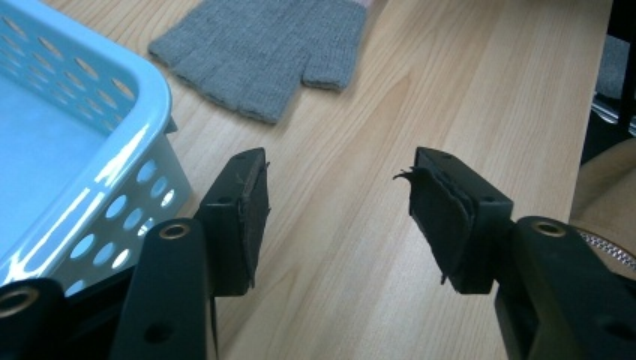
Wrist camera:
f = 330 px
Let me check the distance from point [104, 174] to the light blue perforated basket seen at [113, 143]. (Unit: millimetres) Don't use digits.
Nine millimetres
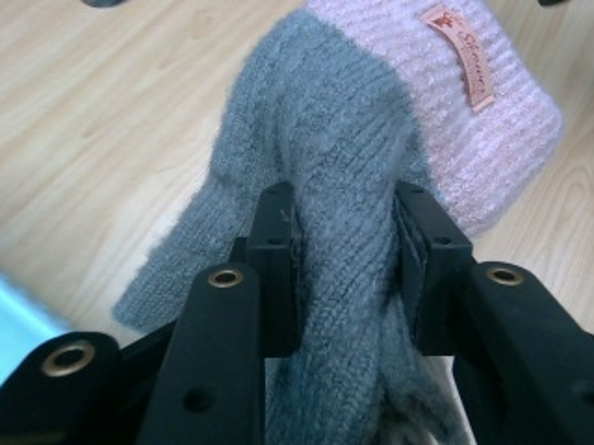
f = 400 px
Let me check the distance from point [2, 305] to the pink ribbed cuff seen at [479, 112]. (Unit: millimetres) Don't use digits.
Two hundred fifty-seven millimetres
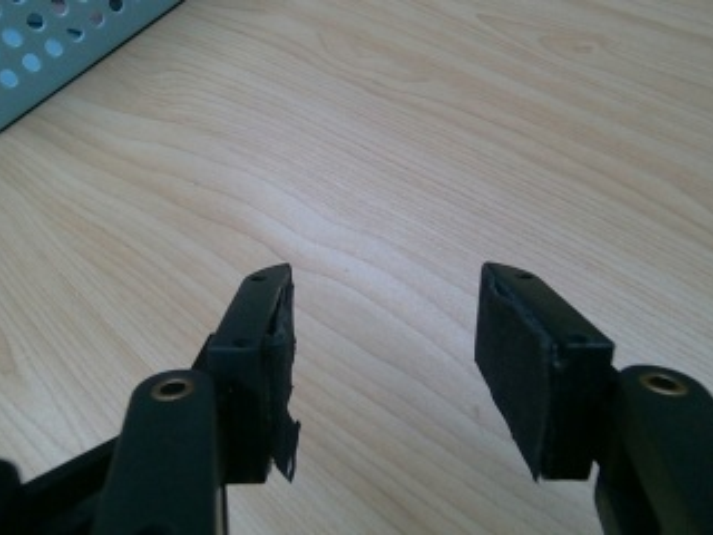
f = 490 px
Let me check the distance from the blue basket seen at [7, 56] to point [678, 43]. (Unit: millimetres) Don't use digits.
Three hundred fifty-four millimetres
